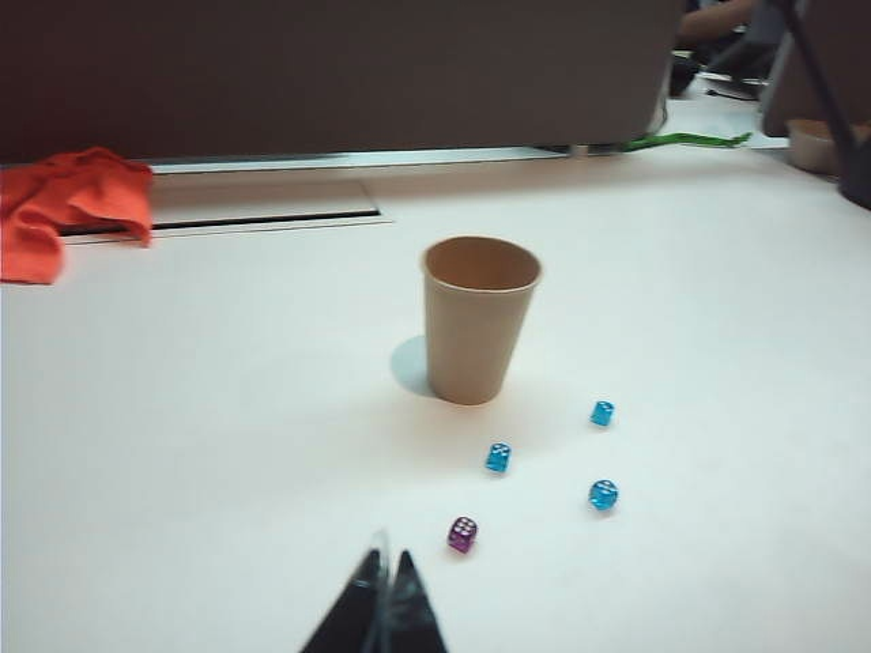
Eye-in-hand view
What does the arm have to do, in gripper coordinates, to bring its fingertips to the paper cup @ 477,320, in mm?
Right: 24mm; down: 92mm; forward: 255mm
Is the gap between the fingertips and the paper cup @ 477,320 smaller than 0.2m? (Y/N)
N
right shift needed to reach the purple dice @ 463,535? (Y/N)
Y
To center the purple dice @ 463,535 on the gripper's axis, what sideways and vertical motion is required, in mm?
Right: 16mm; down: 161mm
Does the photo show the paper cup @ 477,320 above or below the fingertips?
Above
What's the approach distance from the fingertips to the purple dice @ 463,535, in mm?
Roughly 156mm
